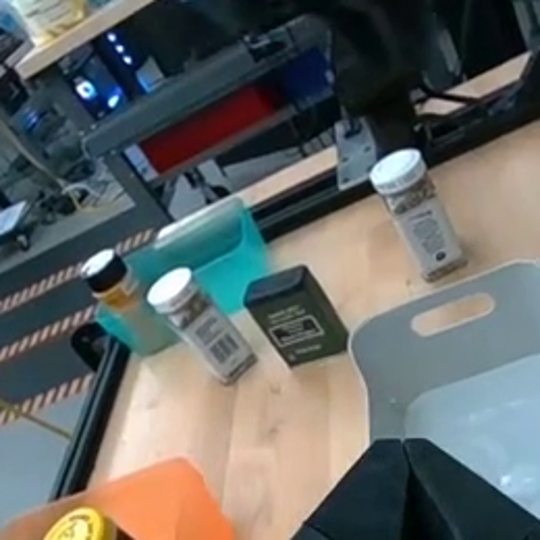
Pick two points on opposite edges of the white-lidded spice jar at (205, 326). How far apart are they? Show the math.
Real span ≈ 11.1 cm
Edges: (162, 278), (245, 369)
Span in the image = √((245 − 162)² + (369 − 278)²) = 123 px
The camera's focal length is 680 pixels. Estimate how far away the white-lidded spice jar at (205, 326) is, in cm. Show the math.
Distance = focal length × real span ÷ span in the image = 680 × 11.1 ÷ 123 = 61.4 cm
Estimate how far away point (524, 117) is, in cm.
71.2
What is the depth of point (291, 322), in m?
0.565
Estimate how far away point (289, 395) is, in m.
0.581
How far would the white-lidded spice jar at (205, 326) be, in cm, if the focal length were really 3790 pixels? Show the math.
Distance = focal length × real span ÷ span in the image = 3790 × 11.1 ÷ 123 = 342.0 cm
